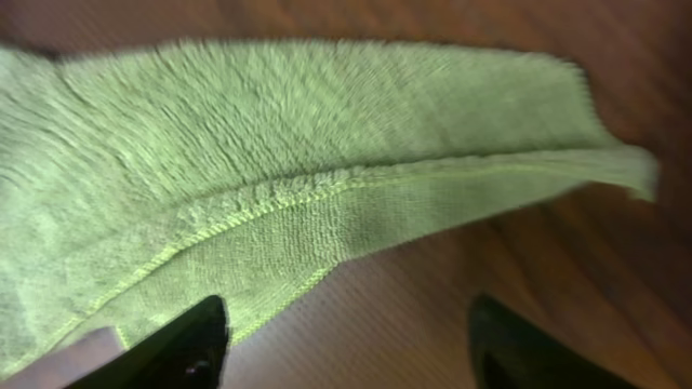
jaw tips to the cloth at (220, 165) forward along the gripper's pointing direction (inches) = 2.9
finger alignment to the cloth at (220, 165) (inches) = 2.1 left; 0.7 up
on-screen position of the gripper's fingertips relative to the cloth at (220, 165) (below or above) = below
